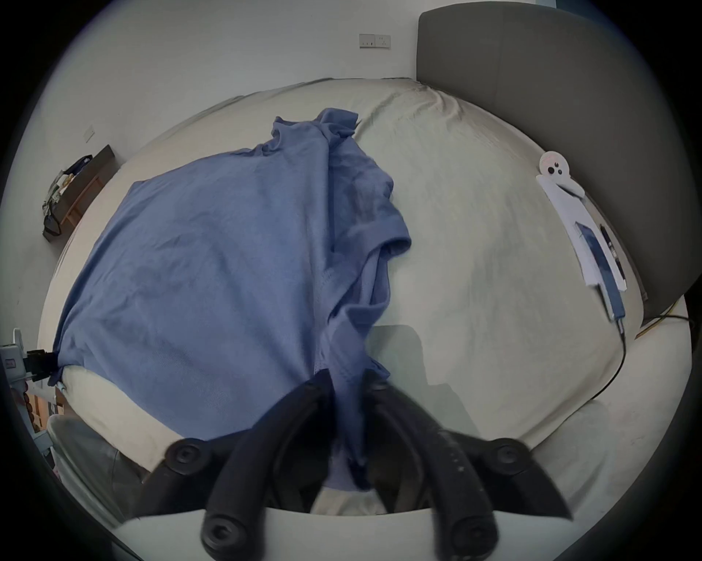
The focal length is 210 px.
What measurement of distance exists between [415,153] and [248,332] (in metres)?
0.289

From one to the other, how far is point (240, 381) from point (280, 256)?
9.6cm

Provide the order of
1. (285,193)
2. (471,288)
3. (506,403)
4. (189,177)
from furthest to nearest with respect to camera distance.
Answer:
(189,177), (285,193), (471,288), (506,403)

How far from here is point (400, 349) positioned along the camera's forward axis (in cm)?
12.4

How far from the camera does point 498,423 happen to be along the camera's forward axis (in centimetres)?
9.2

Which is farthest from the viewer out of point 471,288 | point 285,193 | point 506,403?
point 285,193

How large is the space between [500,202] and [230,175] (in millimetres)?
340

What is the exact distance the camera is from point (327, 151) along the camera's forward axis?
204 millimetres

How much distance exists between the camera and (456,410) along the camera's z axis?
0.332ft

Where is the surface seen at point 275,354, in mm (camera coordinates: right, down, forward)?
(-48, 47, 122)

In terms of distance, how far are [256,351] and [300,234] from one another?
9.4 centimetres

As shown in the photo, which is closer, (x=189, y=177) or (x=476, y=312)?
(x=476, y=312)

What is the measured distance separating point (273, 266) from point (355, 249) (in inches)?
2.51

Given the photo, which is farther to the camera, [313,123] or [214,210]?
[313,123]

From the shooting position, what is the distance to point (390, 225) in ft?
0.504

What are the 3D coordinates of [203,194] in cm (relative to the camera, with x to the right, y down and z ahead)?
(-19.1, -11.2, 20.8)

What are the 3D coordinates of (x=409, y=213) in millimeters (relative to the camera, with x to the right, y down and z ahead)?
(54, -63, 181)

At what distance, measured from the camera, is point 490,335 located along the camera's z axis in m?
0.123

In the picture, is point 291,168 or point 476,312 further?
point 291,168

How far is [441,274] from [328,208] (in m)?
0.109

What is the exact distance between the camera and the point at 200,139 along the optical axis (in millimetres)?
389

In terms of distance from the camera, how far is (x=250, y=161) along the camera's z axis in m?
0.231

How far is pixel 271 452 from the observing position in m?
0.045
